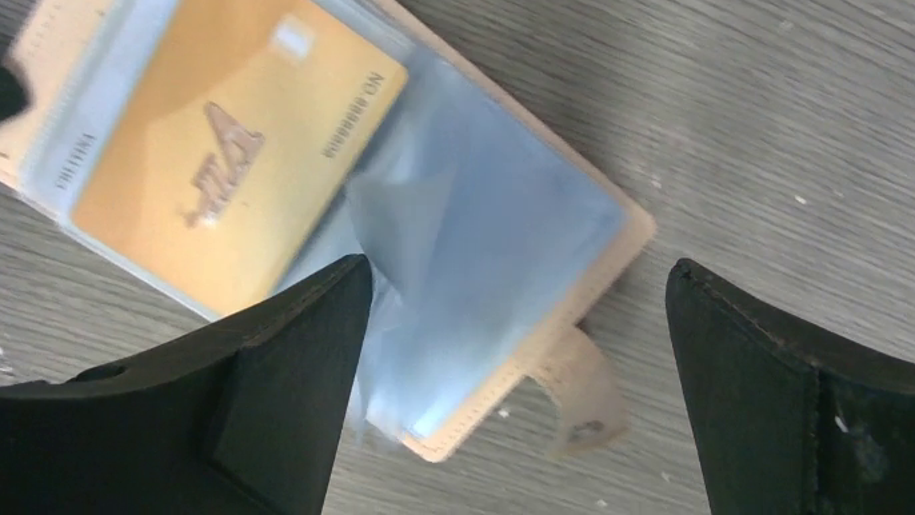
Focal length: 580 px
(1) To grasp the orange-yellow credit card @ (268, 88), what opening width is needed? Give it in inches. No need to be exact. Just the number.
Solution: 2
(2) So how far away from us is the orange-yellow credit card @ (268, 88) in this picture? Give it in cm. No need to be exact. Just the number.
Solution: 14
